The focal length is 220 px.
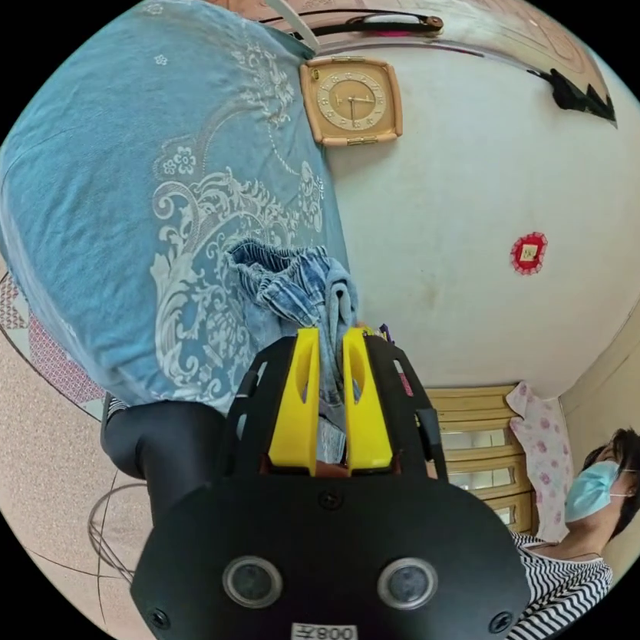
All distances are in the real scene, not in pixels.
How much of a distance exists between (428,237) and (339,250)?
49.3 centimetres

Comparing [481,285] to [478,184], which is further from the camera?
[481,285]

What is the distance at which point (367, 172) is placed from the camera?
87.9 cm

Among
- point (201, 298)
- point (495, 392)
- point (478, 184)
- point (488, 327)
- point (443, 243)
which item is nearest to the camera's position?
point (201, 298)

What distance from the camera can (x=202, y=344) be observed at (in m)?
0.255

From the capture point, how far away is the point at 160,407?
0.746 feet

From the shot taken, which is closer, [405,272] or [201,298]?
[201,298]

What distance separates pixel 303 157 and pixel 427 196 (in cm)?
64.0

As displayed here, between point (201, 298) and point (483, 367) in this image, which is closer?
point (201, 298)

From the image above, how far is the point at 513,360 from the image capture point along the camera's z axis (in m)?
1.454

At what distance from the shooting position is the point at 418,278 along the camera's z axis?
121.9cm

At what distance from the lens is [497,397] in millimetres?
1652

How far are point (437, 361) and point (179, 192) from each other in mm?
1972

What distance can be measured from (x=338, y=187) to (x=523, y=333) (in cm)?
172.2

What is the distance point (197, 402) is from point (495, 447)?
242.0 centimetres

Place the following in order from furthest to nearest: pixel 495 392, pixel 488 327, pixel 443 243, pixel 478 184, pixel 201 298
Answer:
pixel 495 392, pixel 488 327, pixel 443 243, pixel 478 184, pixel 201 298

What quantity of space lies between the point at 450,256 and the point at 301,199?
2.980 ft

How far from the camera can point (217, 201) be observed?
292mm

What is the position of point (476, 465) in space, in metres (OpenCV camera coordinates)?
(1.442, 1.316, 1.360)

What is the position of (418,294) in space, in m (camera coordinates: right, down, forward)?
(0.631, -0.173, 1.296)

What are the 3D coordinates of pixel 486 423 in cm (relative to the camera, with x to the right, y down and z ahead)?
(162.7, 99.3, 156.2)

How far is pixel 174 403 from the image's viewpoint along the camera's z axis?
0.238 m

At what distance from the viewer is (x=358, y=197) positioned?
3.209ft
